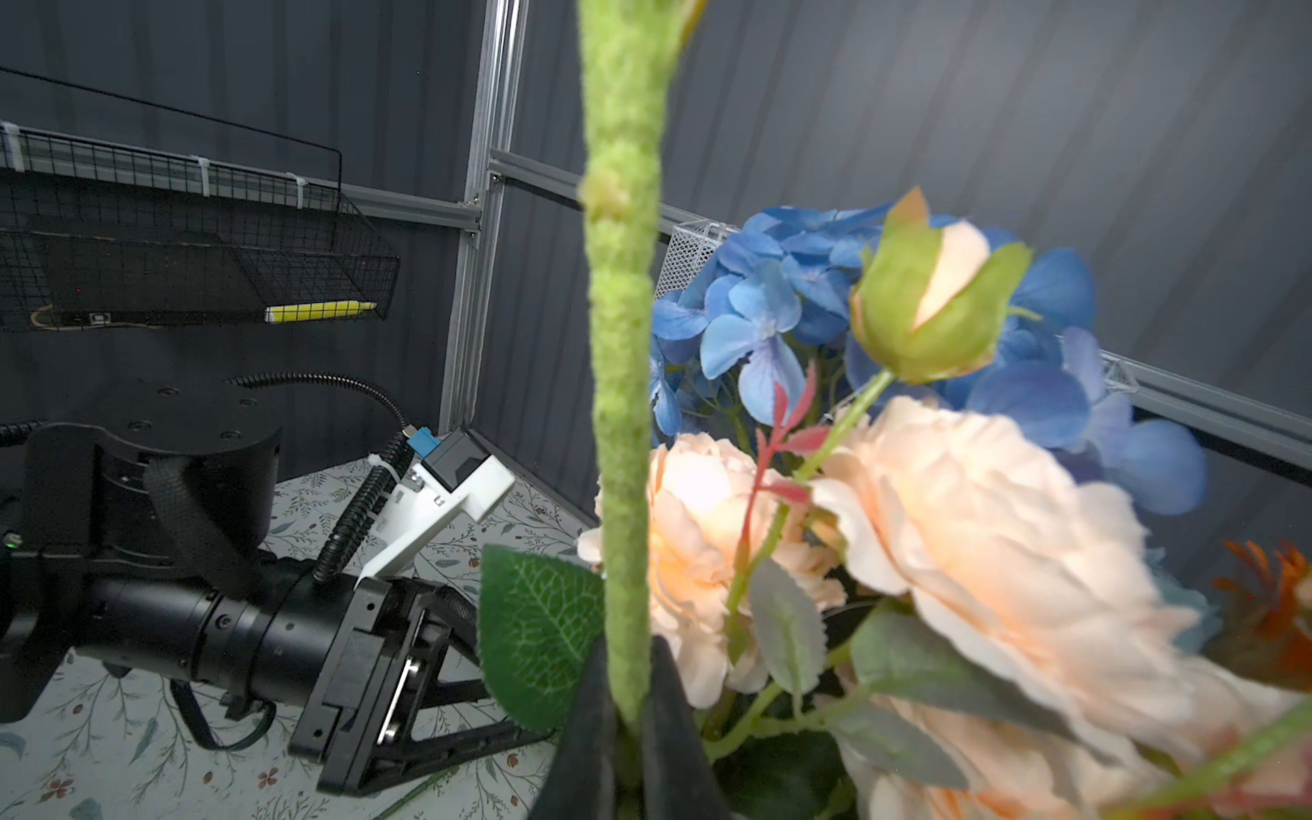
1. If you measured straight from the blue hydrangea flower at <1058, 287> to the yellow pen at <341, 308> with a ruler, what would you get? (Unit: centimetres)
62.8
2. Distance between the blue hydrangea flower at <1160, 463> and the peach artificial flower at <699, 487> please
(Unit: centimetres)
11.8
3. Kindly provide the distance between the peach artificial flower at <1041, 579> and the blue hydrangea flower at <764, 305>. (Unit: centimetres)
9.0
